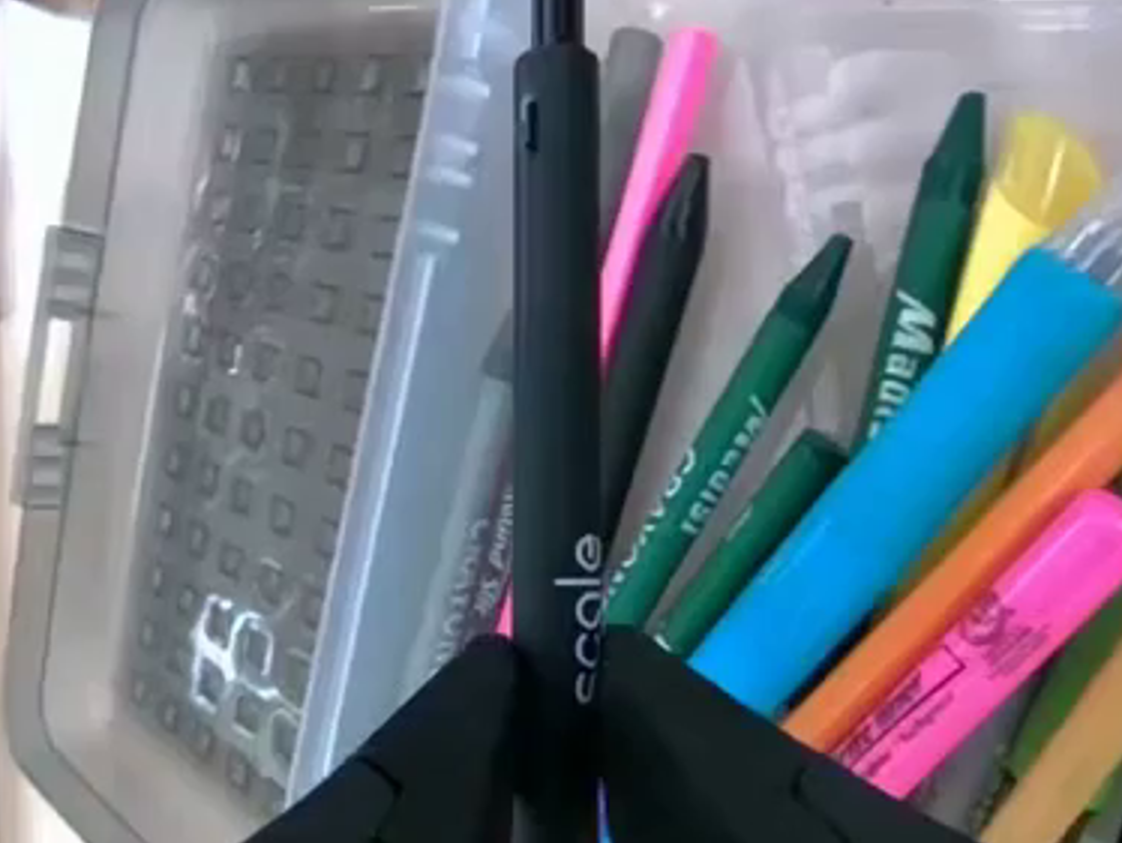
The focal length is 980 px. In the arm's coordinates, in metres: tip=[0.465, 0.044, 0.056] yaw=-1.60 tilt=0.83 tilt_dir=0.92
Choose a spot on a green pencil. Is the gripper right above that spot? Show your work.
Green pencil: at (910, 304)
Spot straight below the gripper: (714, 665)
Gap right in the picture ≈ 0.027 m
Gap up in the picture ≈ 0.048 m
Picture right, in the arm's axes = (cos(yaw), sin(yaw)) = (cos(-1.60), sin(-1.60)) = (-0.029, -1.000)
Picture up, in the arm's axes = (-sin(yaw), cos(yaw)) = (1.000, -0.029)
Move = gap right · picture right + gap up · picture up = 0.027 · (-0.029, -1.000) + 0.048 · (1.000, -0.029) = (0.047, -0.028) m
Goal = tip + move = (0.465, 0.044) + (0.047, -0.028) = (0.512, 0.016) m
Distance to move = √(0.047² + (-0.028)²) = 0.055 m
Lined up (within 0.02 m)? 0.055 ≥ 0.02, so no
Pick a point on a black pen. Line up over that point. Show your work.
Black pen: at (553, 412)
Spot straight below the gripper: (714, 665)
Gap right in the picture ≈ 0.007 m (as if seen from straight overhead; perspective puts the point's pixel left of the landing spot)
Gap up in the picture ≈ 0.028 m
Picture right, in the arm's axes = (cos(yaw), sin(yaw)) = (cos(-1.60), sin(-1.60)) = (-0.029, -1.000)
Picture up, in the arm's axes = (-sin(yaw), cos(yaw)) = (1.000, -0.029)
Move = gap right · picture right + gap up · picture up = 0.007 · (-0.029, -1.000) + 0.028 · (1.000, -0.029) = (0.028, -0.008) m
Goal = tip + move = (0.465, 0.044) + (0.028, -0.008) = (0.493, 0.036) m
Distance to move = √(0.028² + (-0.008)²) = 0.029 m
Already lined up (within 0.02 m)? 0.029 ≥ 0.02, so no
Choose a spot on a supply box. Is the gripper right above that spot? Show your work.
Supply box: at (253, 412)
Spot straight below the gripper: (714, 665)
Gap right in the picture ≈ -0.133 m
Gap up in the picture ≈ 0.056 m
Picture right, in the arm's axes = (cos(yaw), sin(yaw)) = (cos(-1.60), sin(-1.60)) = (-0.029, -1.000)
Picture up, in the arm's axes = (-sin(yaw), cos(yaw)) = (1.000, -0.029)
Move = gap right · picture right + gap up · picture up = -0.133 · (-0.029, -1.000) + 0.056 · (1.000, -0.029) = (0.060, 0.131) m
Goal = tip + move = (0.465, 0.044) + (0.060, 0.131) = (0.525, 0.175) m
Distance to move = √(0.060² + 0.131²) = 0.144 m
Lined up (within 0.02 m)? 0.144 ≥ 0.02, so no
